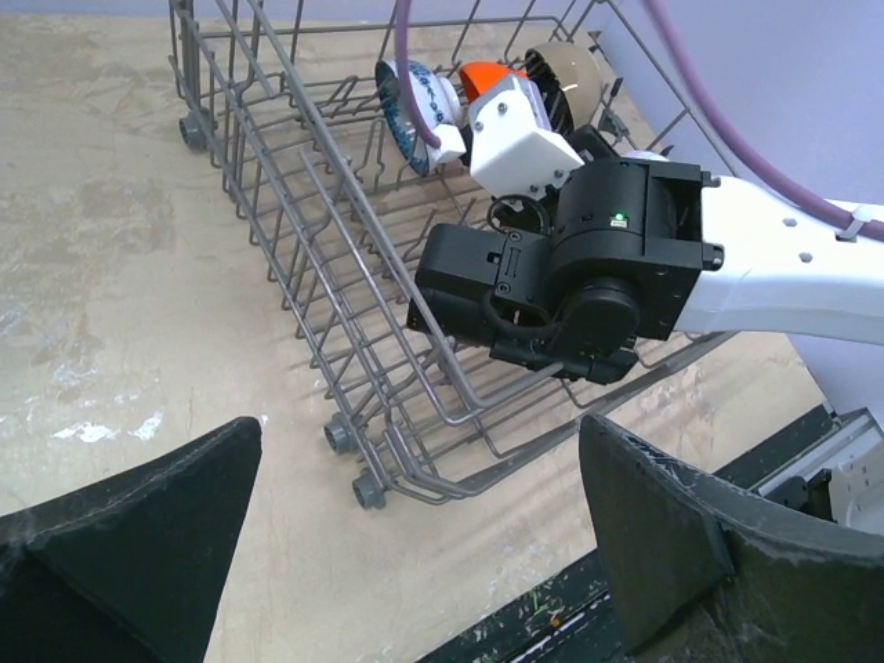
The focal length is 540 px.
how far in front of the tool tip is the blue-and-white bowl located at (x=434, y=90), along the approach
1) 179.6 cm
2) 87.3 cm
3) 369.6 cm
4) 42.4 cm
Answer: 4) 42.4 cm
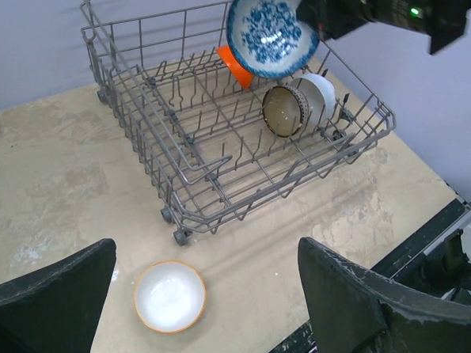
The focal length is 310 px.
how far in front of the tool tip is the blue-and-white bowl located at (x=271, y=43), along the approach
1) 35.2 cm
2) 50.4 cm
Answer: 1) 35.2 cm
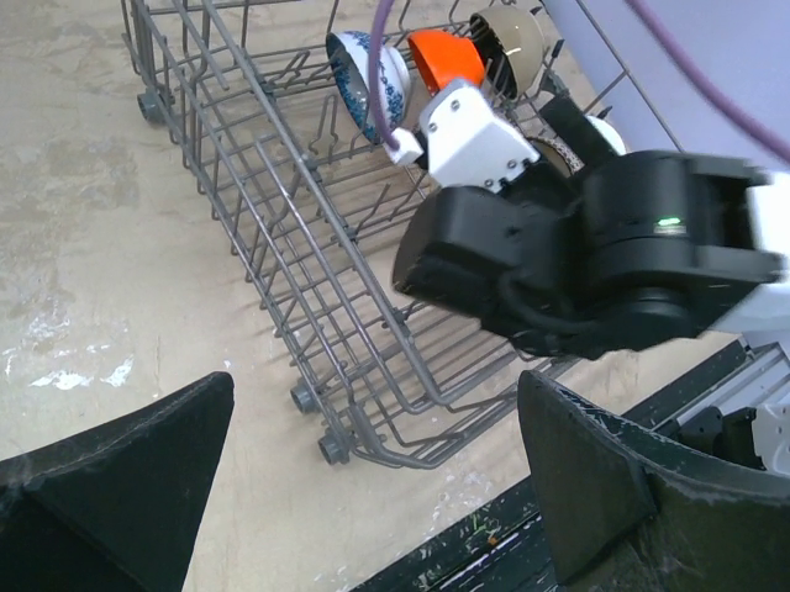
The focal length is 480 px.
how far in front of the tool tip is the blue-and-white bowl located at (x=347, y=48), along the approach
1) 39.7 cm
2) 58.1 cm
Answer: 1) 39.7 cm
